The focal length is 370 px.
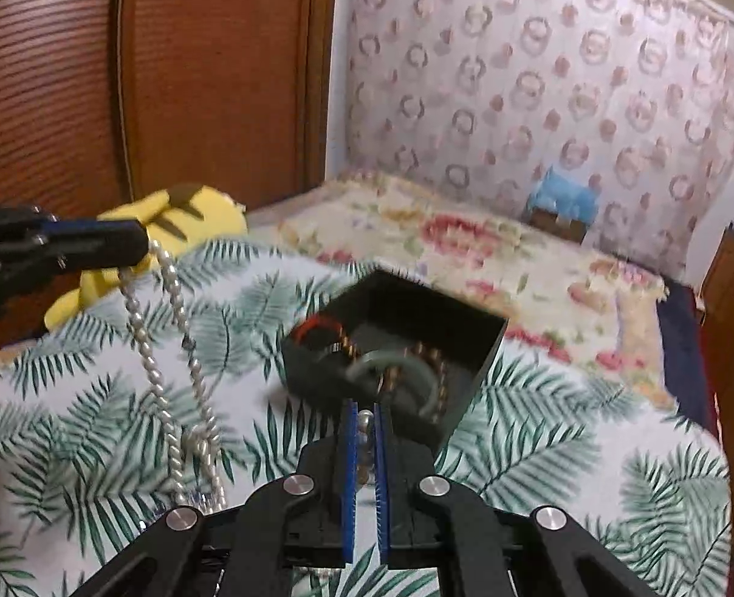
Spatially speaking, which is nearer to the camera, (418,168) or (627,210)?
(627,210)

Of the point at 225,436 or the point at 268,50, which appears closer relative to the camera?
the point at 225,436

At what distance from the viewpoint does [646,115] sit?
1.349 meters

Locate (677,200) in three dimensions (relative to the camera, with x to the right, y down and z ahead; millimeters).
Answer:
(1636, -545, 1425)

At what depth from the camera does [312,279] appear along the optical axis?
0.417 m

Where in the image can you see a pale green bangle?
(398, 377)

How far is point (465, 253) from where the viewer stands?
43.77 inches

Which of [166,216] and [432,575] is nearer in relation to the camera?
[432,575]

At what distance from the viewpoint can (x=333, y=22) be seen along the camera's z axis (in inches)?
71.53

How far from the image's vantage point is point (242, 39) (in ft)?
2.946

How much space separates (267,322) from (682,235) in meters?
2.156

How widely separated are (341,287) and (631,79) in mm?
1986

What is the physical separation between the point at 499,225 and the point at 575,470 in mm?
1189

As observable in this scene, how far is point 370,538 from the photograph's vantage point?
0.635ft

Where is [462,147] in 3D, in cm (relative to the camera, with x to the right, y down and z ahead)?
(54.2, -86.5, 196.8)

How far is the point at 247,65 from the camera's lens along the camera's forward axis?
0.970 meters

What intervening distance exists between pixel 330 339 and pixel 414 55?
2102 mm

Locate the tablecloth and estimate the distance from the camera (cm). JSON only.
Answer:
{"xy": [538, 456], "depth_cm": 24.3}

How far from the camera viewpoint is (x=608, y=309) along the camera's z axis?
930 millimetres
